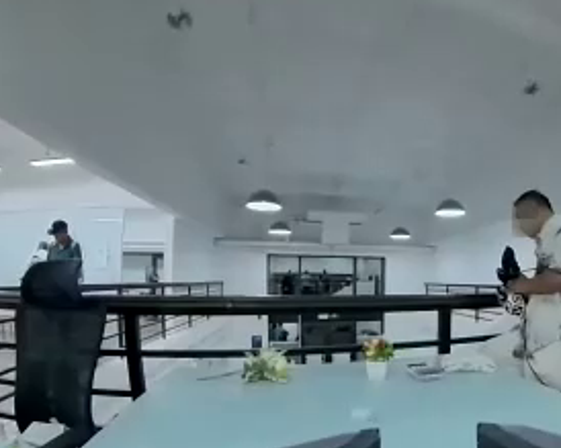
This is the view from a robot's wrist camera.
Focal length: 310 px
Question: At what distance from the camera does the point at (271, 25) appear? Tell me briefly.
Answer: Estimated at 2.96m.

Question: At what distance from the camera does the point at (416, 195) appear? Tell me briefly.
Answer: Estimated at 5.88m.

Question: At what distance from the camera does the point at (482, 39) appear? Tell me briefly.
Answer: Estimated at 2.44m.

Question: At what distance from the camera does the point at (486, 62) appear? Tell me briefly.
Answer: Estimated at 2.67m.

